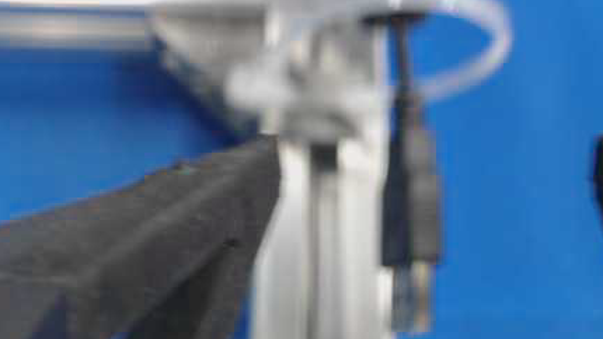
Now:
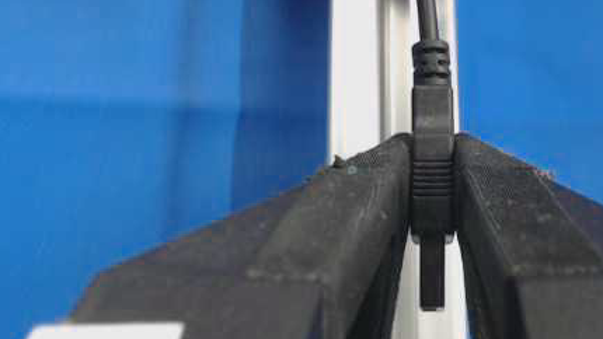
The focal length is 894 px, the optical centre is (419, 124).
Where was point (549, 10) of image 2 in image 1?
[496, 191]
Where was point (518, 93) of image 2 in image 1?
[466, 284]
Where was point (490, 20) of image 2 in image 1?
hidden
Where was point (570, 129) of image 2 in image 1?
[521, 321]
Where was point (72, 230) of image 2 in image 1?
out of view
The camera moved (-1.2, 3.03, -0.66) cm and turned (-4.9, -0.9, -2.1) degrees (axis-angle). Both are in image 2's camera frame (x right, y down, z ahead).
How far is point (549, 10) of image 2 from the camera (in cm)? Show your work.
Same point in image 1: (496, 191)
Lens distortion: small
Corrected for the turn = (496, 191) rotated by (4.9, 0.9, 2.1) degrees = (509, 118)
Shift in y = 118 − 10 = 108 px
Pixels from centre = 118 − 124 = -6 px
Depth = (focal length × move down − pixels from centre × move ahead) / shift = (894 × 3.03 − (-6) × (-0.66)) / 108 = (2708.82 − 3.96) / 108 = 2704.86 / 108 = 25.0 cm
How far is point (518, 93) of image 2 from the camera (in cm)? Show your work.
Same point in image 1: (466, 284)
Lens distortion: small
Corrected for the turn = (466, 284) rotated by (4.9, 0.9, 2.1) degrees = (475, 208)
Shift in y = 208 − 93 = 115 px
Pixels from centre = 208 − 124 = 84 px
Depth = (focal length × move down − pixels from centre × move ahead) / shift = (894 × 3.03 − 84 × (-0.66)) / 115 = (2708.82 − (-55.44)) / 115 = 2764.26 / 115 = 24.0 cm
